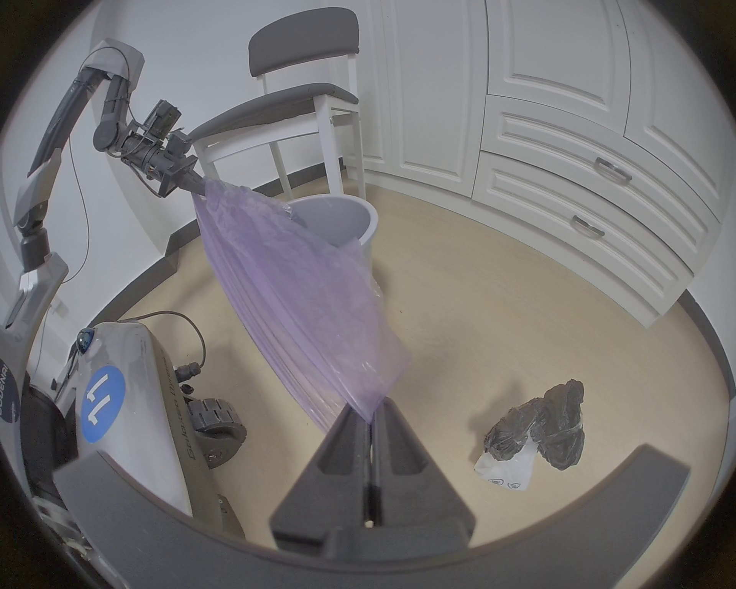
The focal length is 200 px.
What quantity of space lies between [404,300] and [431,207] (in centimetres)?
53.2

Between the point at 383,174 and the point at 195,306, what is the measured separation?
0.980 m

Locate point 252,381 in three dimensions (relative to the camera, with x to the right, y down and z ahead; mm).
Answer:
(-242, 179, 358)

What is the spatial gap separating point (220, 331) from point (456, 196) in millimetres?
915

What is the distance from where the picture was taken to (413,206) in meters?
0.793

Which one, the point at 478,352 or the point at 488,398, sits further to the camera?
the point at 478,352

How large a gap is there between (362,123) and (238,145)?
712mm

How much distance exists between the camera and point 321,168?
1175 millimetres

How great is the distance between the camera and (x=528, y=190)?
46.5 centimetres

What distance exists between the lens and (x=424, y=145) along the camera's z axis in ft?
2.113

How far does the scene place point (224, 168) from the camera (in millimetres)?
819

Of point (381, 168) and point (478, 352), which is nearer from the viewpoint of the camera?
point (478, 352)

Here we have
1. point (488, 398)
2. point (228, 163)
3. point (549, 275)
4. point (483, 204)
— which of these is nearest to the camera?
point (488, 398)

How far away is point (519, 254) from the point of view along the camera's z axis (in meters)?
0.546

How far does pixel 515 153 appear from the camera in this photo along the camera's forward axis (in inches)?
16.78

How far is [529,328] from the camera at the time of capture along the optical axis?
37.7 centimetres

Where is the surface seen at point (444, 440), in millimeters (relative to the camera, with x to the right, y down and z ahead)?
(123, 234, 266)

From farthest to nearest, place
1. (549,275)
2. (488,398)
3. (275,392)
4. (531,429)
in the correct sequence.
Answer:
(549,275) > (275,392) > (488,398) > (531,429)

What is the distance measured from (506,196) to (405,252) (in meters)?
0.401

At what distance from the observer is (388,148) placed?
0.771m

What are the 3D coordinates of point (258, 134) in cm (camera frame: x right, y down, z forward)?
(-23.2, -33.7, 31.2)

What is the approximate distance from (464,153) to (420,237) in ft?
1.129

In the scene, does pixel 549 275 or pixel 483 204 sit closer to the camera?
pixel 549 275
